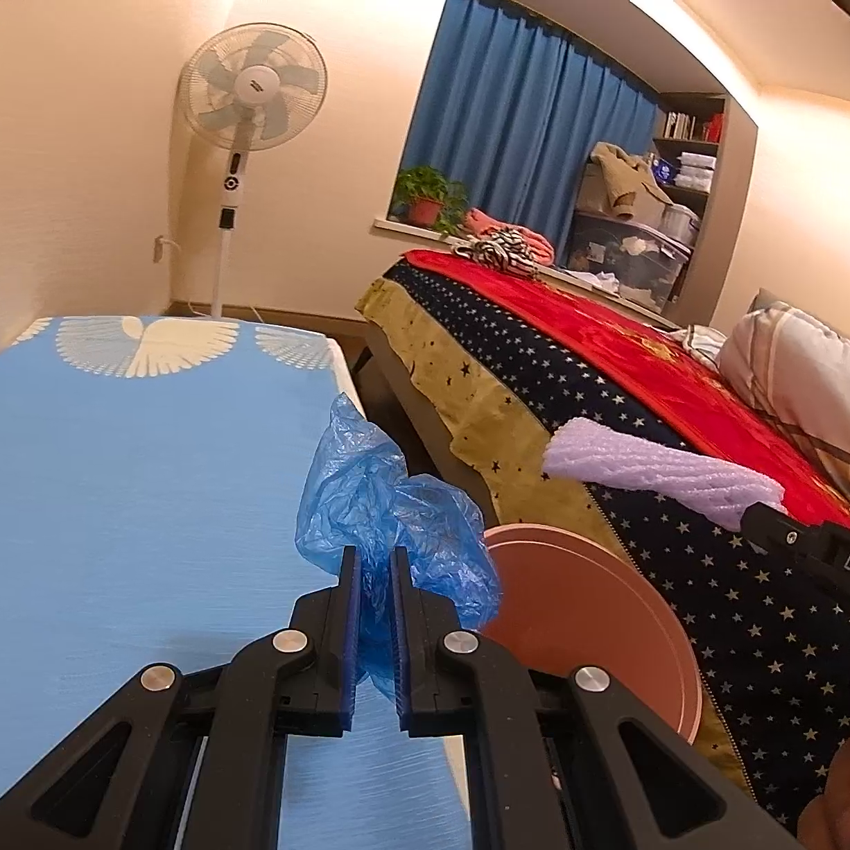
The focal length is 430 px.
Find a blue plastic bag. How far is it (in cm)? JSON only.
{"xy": [362, 498], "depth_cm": 13.4}
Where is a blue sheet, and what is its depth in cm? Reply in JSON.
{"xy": [89, 518], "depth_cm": 24.4}
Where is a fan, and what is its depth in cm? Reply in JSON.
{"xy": [231, 98], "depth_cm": 84.8}
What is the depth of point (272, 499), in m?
0.307
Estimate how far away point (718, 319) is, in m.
2.004
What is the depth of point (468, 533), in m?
0.133
